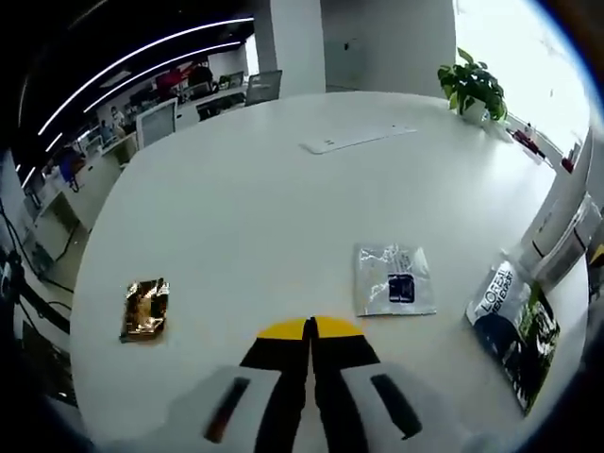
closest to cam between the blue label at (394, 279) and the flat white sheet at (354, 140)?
the blue label
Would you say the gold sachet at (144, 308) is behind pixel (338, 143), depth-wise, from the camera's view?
nope
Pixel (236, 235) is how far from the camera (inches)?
7.2 inches
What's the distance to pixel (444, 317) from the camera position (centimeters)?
10.9 centimeters
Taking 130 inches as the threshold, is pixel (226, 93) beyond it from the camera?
nope
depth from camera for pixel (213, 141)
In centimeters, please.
39.3 centimeters
